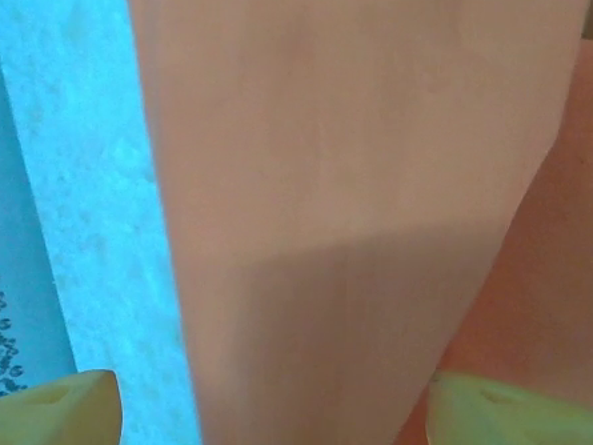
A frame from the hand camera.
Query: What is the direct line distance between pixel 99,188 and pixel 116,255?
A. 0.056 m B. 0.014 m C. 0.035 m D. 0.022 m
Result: A
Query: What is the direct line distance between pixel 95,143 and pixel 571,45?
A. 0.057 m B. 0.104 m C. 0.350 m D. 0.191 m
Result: C
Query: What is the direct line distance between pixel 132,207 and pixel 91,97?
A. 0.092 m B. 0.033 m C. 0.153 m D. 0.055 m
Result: A
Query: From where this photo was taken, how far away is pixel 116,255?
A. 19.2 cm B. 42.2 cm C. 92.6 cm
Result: B
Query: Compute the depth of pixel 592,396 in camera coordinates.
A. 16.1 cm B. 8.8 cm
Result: A
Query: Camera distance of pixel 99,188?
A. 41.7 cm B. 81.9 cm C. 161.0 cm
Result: A
